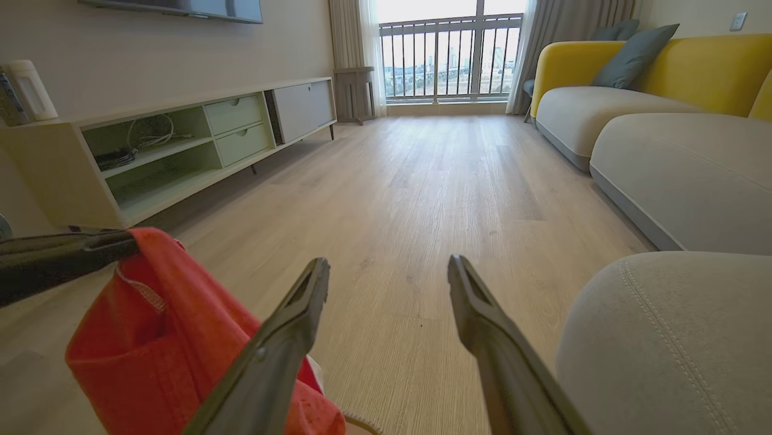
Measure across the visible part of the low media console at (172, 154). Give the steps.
Actual size ≈ 39.0 cm
Edges: (164, 102), (180, 200)
Size in pixels = √((180 - 164)² + (200 - 102)²) = 99 px
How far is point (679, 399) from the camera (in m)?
0.251
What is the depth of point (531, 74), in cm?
318.9
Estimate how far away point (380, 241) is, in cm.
116.9
